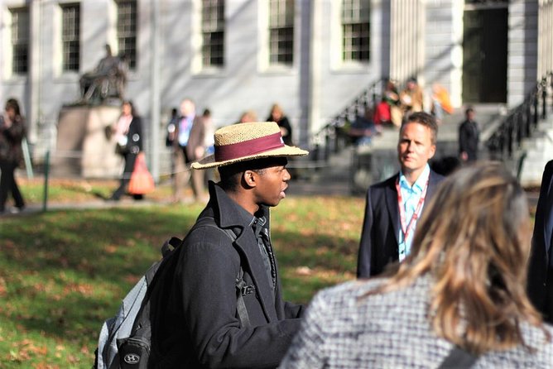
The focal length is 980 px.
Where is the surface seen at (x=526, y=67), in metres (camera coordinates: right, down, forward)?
(6.51, -3.04, 25.59)

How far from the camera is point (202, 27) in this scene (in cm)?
3175

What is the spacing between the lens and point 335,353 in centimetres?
258

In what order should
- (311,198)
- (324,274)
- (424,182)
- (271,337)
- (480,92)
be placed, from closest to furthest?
(271,337) → (424,182) → (324,274) → (311,198) → (480,92)

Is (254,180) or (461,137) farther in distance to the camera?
(461,137)

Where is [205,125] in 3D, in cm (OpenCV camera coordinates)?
(-130, -108, 1803)

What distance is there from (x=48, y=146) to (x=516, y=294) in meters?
32.4

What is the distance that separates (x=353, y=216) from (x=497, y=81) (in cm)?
1120

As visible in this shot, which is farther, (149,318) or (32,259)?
(32,259)

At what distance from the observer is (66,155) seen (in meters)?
26.7

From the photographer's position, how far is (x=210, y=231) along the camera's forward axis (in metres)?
3.76

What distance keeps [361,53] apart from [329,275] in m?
17.5

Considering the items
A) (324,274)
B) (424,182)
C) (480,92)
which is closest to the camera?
(424,182)

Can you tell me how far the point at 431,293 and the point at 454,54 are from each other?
24936 mm

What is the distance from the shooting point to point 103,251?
13695mm

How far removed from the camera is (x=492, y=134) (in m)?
23.2

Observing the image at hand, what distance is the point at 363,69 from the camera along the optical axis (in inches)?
1112

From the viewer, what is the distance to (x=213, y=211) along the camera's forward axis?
12.9ft

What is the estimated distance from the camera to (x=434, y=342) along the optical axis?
2488 mm

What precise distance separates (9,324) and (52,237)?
16.4ft

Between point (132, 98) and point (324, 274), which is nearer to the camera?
point (324, 274)

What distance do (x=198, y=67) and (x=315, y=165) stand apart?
9104 millimetres

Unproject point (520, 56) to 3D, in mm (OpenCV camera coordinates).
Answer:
(6353, -3333, 25656)
